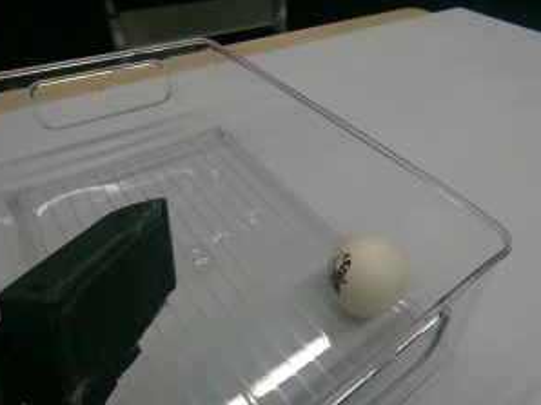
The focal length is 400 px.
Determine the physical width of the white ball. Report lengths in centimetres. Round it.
4 centimetres.

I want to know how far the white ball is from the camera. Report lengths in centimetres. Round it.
18 centimetres.

